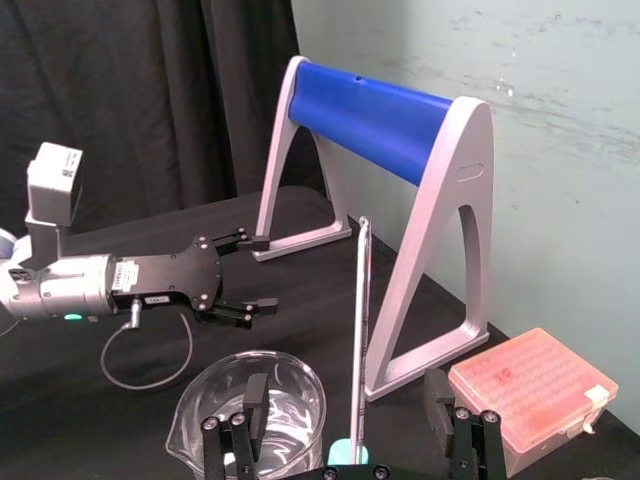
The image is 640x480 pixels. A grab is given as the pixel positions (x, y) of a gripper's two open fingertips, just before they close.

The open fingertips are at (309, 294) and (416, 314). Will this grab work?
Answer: Yes

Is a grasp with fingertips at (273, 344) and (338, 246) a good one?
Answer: No

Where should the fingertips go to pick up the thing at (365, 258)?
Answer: [[331, 307], [392, 311]]

